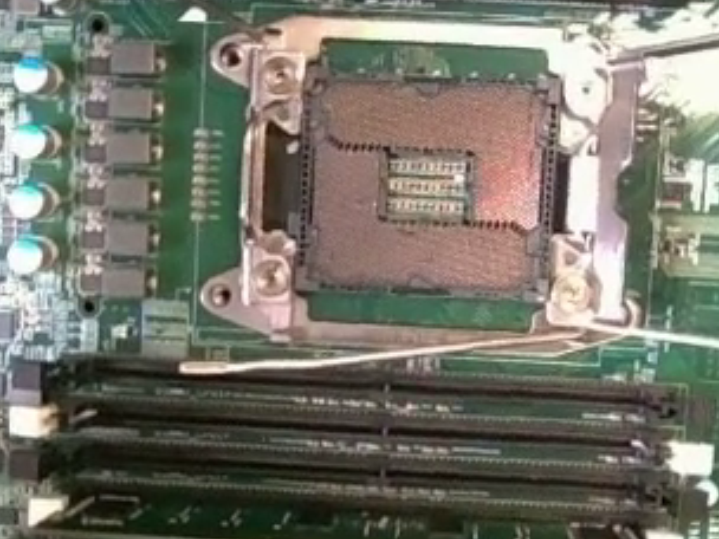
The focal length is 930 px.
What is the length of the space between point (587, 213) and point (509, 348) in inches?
1.41

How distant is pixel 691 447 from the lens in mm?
199

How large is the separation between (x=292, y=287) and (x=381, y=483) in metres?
0.051

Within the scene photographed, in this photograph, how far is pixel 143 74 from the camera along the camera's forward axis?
8.54 inches

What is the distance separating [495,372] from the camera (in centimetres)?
21.8

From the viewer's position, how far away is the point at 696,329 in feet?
0.704

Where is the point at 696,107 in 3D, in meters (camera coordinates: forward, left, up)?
(0.213, -0.078, 0.037)

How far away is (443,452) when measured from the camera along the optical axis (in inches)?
8.59

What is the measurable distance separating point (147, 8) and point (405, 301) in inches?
3.60

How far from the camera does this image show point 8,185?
22.6 cm

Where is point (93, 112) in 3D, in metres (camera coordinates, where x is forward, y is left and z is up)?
(0.223, 0.062, 0.037)

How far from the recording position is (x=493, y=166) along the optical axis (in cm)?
21.6

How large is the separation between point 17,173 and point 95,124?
2.3 centimetres

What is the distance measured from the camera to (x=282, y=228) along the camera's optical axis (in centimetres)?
22.0

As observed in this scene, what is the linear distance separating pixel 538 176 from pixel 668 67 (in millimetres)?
39

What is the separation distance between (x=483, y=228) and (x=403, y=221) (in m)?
0.019

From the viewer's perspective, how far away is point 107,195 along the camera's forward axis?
218 millimetres

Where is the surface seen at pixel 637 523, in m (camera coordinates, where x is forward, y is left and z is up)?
(0.207, -0.063, -0.058)
